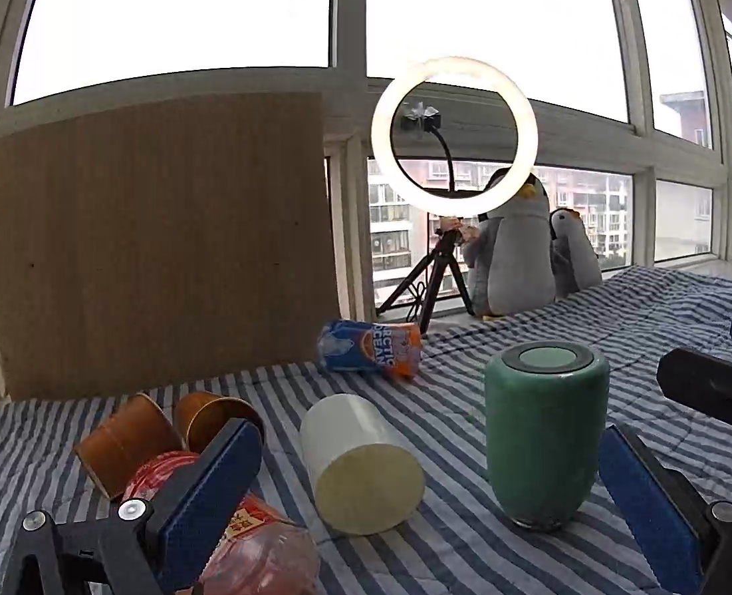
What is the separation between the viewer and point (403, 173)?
634 millimetres

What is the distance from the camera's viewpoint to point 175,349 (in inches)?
20.92

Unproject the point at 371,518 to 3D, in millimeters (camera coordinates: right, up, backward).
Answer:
(-1, -147, -246)

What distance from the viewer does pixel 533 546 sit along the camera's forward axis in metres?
0.210

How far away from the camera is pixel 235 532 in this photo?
0.516 ft

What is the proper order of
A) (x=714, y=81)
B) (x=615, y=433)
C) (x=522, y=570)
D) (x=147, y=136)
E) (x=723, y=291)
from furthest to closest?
(x=714, y=81), (x=723, y=291), (x=147, y=136), (x=522, y=570), (x=615, y=433)

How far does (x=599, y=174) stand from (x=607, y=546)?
3.371ft

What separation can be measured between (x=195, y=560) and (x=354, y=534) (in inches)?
8.05

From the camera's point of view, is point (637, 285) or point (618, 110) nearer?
point (637, 285)

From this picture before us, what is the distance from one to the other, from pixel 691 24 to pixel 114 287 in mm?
2088

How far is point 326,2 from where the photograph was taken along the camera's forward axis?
599 mm

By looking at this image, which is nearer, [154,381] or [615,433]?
[615,433]

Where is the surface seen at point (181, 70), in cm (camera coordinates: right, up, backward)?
(-31.4, 36.1, -54.5)

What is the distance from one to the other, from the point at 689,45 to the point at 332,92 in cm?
152.7

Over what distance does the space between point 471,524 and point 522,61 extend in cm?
94.4

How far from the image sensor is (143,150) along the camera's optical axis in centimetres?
49.6

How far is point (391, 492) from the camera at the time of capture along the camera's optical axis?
0.811 ft

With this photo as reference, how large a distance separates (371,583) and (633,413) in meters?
0.306

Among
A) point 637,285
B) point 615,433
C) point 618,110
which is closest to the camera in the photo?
point 615,433

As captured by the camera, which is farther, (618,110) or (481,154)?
(618,110)

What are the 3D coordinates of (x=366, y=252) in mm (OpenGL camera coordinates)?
(1, 77, -704)

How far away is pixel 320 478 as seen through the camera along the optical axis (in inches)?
9.20

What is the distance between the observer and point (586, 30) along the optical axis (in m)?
0.855
